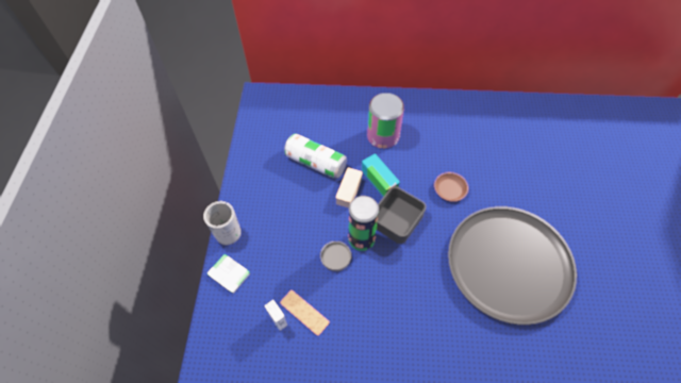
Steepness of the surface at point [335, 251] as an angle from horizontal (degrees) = 0
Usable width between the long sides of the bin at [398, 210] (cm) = 8.0
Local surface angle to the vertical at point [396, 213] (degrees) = 90
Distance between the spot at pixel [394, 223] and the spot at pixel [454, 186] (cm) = 16.4
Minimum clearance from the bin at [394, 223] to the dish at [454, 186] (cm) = 4.9
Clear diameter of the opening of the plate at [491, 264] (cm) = 23.7
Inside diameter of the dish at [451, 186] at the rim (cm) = 6.8
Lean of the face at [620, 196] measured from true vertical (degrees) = 90
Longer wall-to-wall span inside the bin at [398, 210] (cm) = 8.9
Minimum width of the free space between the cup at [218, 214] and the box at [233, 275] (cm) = 2.5
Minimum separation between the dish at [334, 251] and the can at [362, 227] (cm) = 0.9
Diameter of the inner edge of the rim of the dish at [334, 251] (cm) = 5.7
